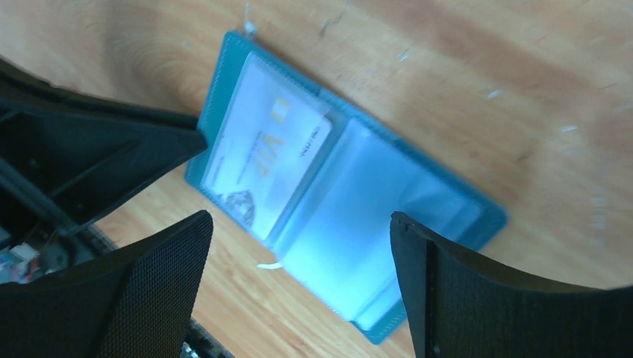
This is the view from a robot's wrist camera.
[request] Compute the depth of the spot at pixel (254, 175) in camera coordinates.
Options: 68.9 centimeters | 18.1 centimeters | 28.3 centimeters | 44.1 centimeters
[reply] 18.1 centimeters
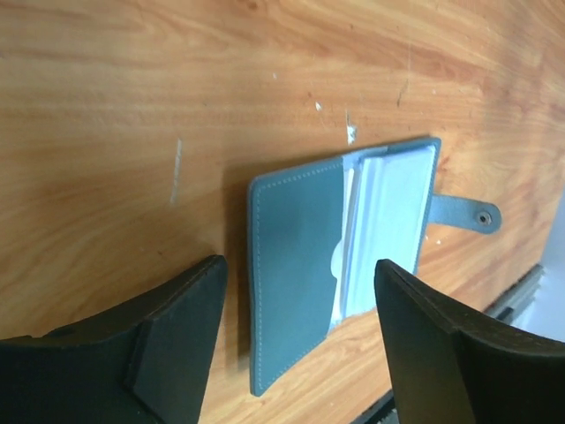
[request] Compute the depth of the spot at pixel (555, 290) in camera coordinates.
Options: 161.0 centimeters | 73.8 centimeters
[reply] 73.8 centimeters
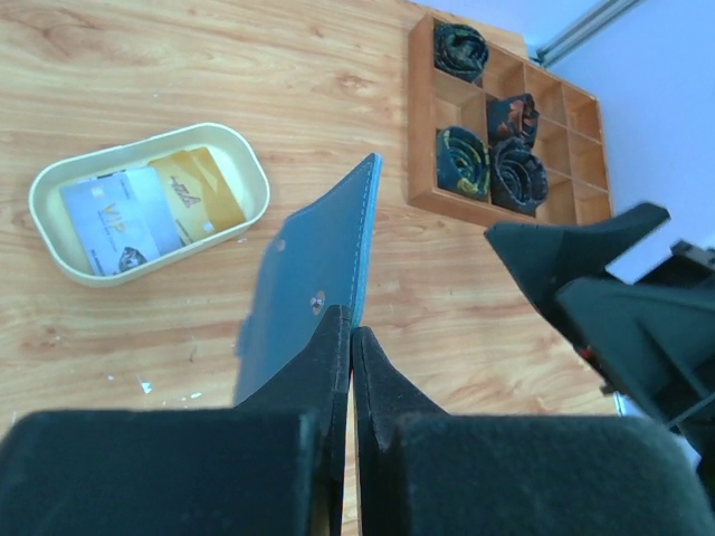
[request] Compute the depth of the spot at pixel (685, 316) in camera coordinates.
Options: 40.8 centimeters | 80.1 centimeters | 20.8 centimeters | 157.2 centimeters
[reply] 20.8 centimeters
